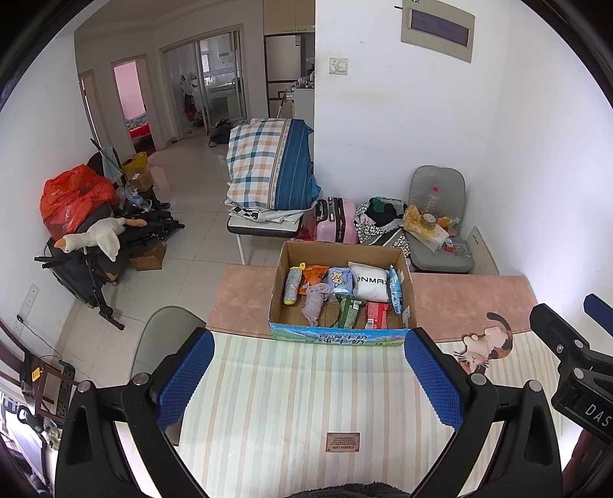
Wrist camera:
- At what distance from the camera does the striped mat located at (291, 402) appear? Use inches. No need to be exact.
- 18 in
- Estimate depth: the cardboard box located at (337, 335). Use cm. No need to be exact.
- 50 cm
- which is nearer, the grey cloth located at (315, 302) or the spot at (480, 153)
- the grey cloth located at (315, 302)
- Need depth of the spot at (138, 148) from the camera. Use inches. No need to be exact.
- 136 in
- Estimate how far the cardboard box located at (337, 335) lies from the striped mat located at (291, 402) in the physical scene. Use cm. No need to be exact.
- 19 cm
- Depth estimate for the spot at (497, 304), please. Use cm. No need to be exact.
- 62 cm
